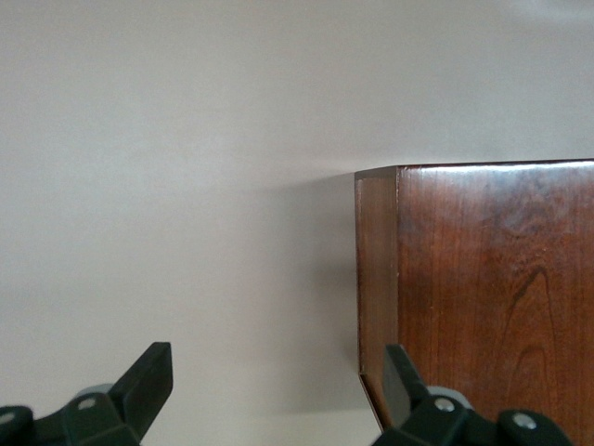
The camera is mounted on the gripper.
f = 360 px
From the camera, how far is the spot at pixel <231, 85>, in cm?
55.6 centimetres
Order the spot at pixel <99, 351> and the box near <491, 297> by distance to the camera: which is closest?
the box near <491, 297>
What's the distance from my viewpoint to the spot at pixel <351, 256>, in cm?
59.4 centimetres
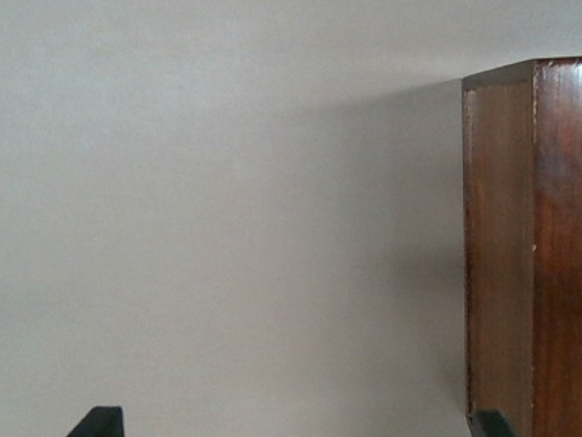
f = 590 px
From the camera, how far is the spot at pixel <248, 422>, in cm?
62.4 centimetres
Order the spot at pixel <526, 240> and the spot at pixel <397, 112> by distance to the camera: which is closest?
the spot at pixel <526, 240>
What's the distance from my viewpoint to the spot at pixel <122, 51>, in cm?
57.0 centimetres
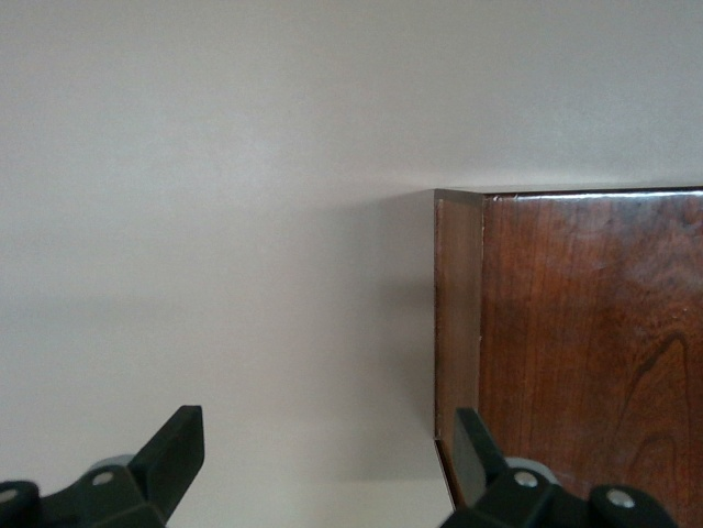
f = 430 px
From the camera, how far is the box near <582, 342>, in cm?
34.0 centimetres
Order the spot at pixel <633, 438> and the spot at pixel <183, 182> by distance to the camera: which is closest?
the spot at pixel <633, 438>
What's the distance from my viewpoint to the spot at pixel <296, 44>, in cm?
49.9 centimetres
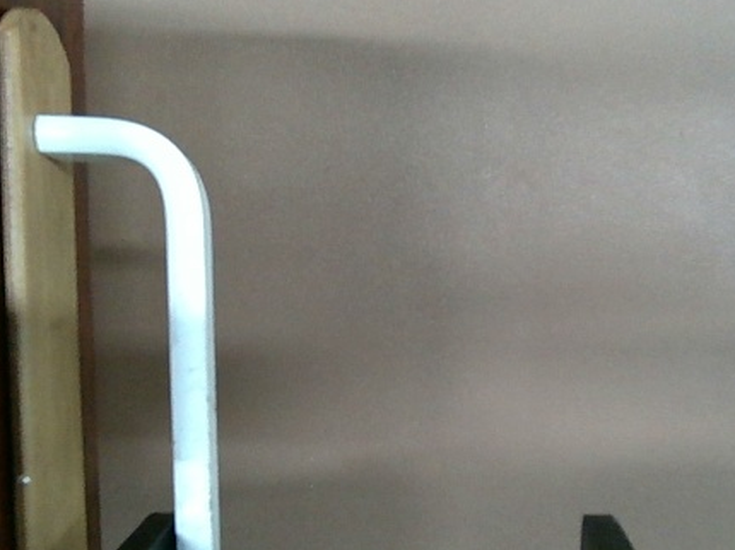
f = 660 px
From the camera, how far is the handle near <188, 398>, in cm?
13.5 centimetres
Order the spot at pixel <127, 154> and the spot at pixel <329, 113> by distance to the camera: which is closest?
the spot at pixel <127, 154>
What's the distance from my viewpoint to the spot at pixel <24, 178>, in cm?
13.7 centimetres
